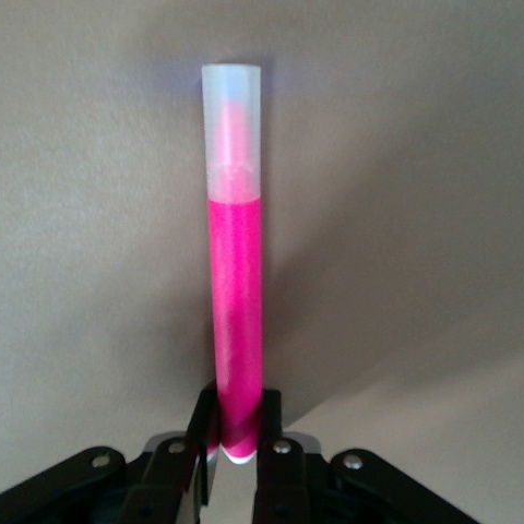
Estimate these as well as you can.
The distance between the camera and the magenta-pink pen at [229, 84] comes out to 0.10 m.
